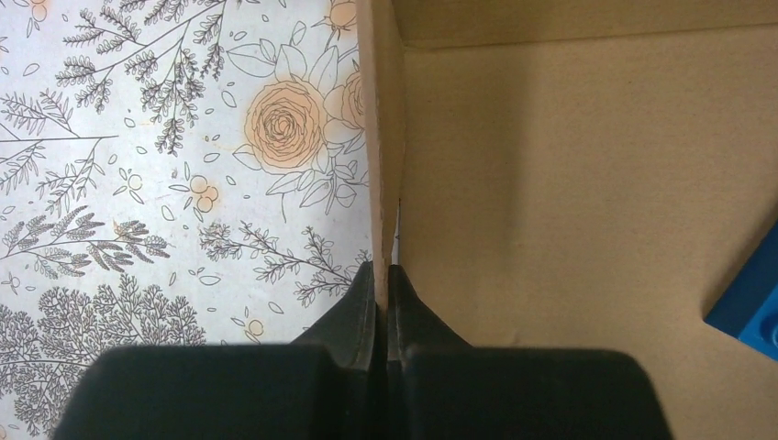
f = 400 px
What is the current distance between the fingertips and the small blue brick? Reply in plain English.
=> The distance from the fingertips to the small blue brick is 12cm.
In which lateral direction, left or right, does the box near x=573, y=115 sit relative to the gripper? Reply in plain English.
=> In the photo, the box near x=573, y=115 is found to the right of the gripper.
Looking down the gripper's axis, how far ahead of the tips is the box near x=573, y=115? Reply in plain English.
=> The axial distance from the jaws to the box near x=573, y=115 is 4cm.
